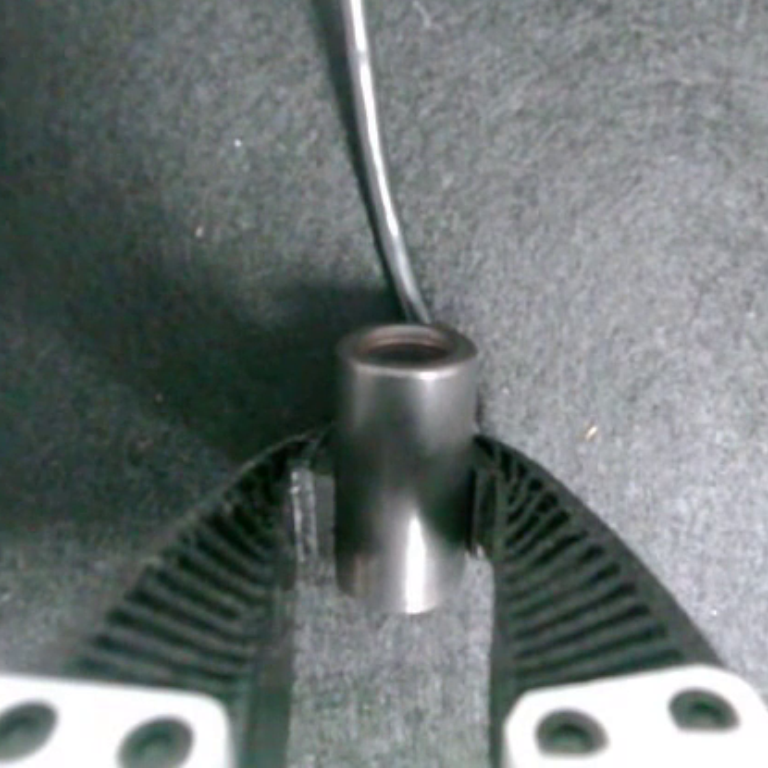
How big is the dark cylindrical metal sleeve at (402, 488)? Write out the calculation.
Actual size ≈ 3.8 cm
Edges: (397, 611), (410, 325)
Size in the image = √((410 − 397)² + (611 − 325)²) = 286 px
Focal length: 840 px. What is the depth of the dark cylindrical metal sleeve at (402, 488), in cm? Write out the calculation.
Depth = focal length × actual size / size in the image = 840 × 3.8 / 286 = 11.2 cm
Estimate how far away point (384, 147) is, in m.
0.122
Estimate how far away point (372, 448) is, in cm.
10.6
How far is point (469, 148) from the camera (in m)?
0.123
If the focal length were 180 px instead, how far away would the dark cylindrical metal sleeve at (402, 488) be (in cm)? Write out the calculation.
Depth = focal length × actual size / size in the image = 180 × 3.8 / 286 = 2.4 cm
